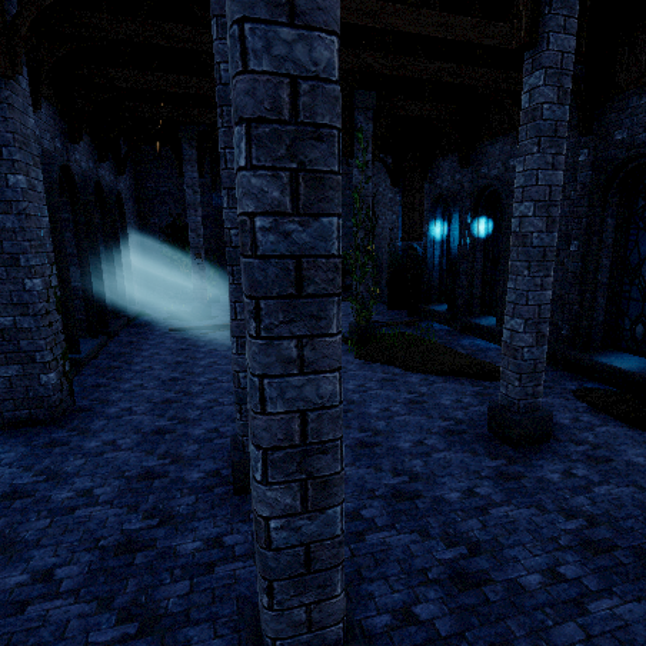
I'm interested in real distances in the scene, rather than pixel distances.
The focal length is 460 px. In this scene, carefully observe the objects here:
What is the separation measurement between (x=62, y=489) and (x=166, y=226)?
18.3 m

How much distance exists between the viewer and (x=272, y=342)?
93.9 inches

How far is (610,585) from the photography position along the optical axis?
12.4 feet

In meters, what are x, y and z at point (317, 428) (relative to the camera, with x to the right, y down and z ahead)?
(-0.02, 0.58, 2.51)

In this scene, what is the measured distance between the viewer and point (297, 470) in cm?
253

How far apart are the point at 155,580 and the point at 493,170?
12.8m

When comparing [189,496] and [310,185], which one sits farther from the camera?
[189,496]

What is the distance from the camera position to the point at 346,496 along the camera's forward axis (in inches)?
216

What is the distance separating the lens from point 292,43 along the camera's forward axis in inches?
85.0

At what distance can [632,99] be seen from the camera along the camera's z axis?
8432 millimetres

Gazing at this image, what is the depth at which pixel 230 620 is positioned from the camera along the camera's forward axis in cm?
374

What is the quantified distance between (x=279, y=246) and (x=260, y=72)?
2.52 feet

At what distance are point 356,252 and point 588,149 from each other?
6499 millimetres

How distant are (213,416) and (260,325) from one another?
20.8 ft

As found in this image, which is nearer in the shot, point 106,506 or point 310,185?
point 310,185

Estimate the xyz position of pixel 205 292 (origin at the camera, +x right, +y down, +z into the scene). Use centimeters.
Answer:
(-453, -117, 1880)

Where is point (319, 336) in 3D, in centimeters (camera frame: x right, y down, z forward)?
(-1, 8, 243)

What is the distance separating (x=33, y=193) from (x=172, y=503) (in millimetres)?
5576

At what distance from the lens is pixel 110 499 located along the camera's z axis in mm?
5715

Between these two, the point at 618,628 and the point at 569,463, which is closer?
the point at 618,628

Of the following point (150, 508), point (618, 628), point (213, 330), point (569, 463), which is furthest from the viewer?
point (213, 330)

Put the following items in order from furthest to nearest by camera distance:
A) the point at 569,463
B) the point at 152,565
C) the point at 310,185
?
1. the point at 569,463
2. the point at 152,565
3. the point at 310,185

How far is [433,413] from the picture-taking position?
8.01m
